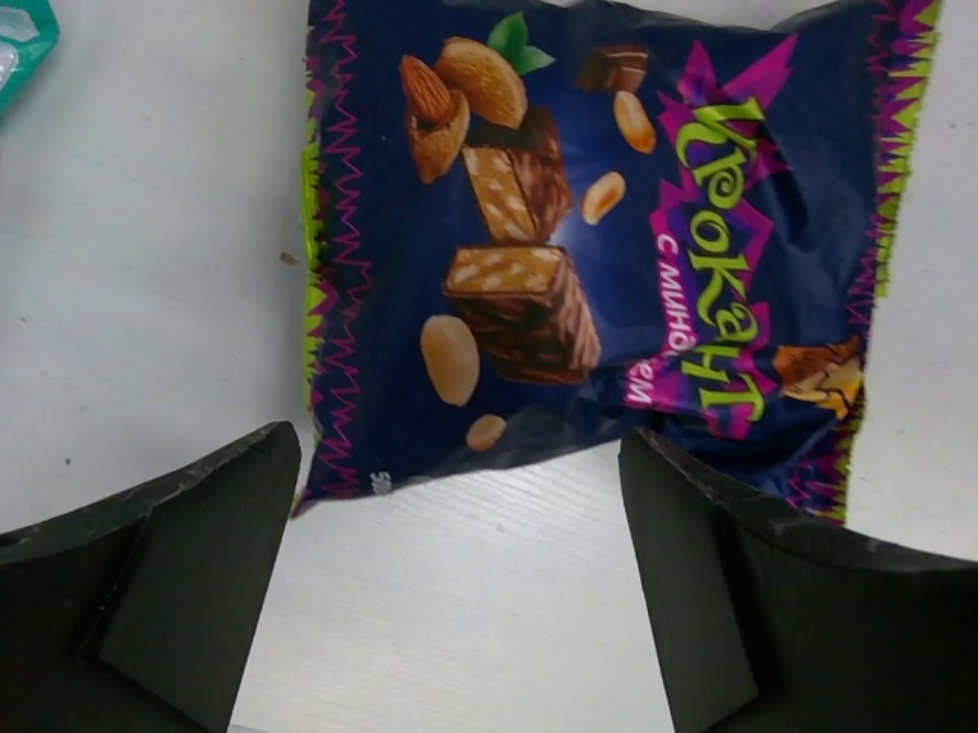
How far apart are the jaw tips and the green-white packet? [m] Reply in plain English.

Looks like 0.186 m.

